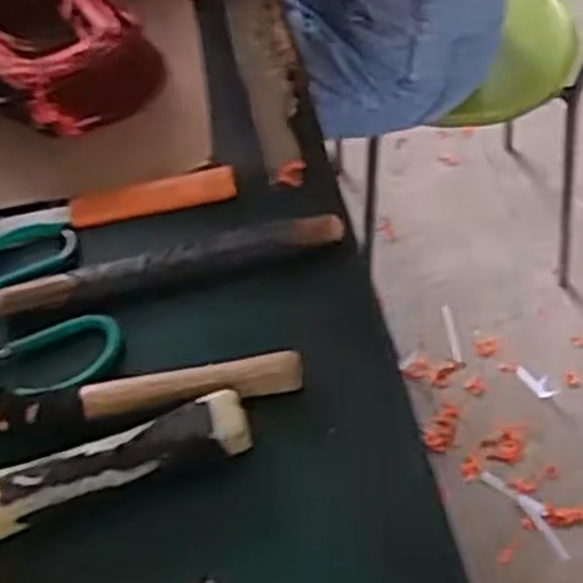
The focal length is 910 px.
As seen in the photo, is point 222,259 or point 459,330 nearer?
point 222,259

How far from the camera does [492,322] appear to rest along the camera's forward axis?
151.2 cm

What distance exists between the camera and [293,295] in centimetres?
60.5

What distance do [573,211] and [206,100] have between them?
105.3 centimetres

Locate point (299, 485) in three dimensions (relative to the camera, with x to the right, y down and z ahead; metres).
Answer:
(0.005, 0.116, 0.541)

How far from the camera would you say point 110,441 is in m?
0.525

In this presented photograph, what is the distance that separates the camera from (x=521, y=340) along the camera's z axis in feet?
4.857

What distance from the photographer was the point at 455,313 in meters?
1.518

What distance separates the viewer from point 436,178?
1740mm

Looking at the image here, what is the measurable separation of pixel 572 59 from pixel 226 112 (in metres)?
0.705

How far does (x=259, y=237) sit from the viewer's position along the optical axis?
24.33 inches

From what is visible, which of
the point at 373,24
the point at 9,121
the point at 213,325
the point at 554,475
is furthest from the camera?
the point at 554,475

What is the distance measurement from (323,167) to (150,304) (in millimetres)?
178

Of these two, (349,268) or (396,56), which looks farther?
(396,56)

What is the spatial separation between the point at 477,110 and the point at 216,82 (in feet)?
1.881

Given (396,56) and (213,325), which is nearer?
(213,325)

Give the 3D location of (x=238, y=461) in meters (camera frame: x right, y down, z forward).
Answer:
(-0.031, 0.102, 0.543)

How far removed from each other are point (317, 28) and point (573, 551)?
801 millimetres

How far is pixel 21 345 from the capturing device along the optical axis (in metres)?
0.592

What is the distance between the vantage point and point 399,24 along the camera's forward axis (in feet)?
3.378

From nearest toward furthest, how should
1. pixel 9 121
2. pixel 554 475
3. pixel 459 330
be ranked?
pixel 9 121 < pixel 554 475 < pixel 459 330

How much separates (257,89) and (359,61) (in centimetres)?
33.3

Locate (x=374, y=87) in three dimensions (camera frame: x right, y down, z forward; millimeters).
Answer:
(97, -237, 1069)
